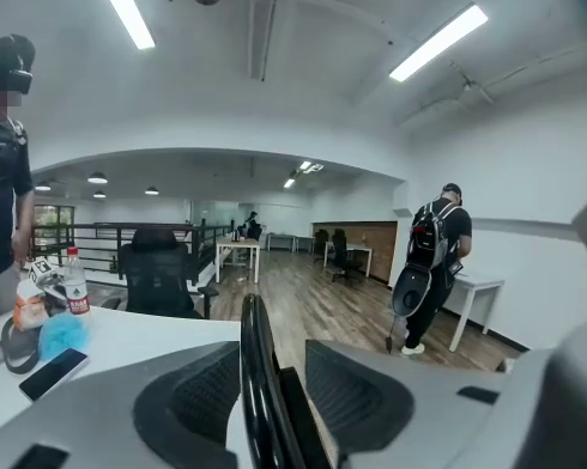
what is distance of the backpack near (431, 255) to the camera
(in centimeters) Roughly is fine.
136 cm.

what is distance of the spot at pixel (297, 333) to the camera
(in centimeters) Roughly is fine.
174 cm.

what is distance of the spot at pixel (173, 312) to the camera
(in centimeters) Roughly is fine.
106 cm.

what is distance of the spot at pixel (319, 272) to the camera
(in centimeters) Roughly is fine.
461 cm.

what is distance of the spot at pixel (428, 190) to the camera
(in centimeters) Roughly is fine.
284 cm.

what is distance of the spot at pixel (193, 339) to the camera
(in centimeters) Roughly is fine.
40 cm.

